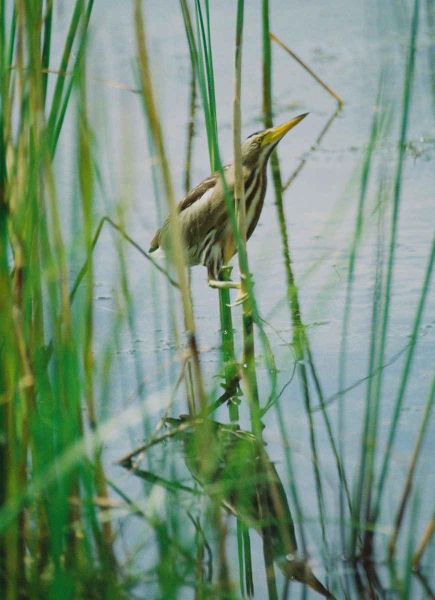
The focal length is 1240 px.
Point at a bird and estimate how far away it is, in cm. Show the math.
Position in the image: (213, 207)
Opposite edges: (185, 263), (305, 113)
Size in pixels = sqrt((305 - 185)**2 + (263 - 113)**2) = 192 px
Real size ~ 21.0 cm
Distance from the camera = focal length * real size / size in pixels = 1240 * 21.0 / 192 = 135.6 cm
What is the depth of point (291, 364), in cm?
118.8
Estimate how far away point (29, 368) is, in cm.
83.7
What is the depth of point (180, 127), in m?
1.80
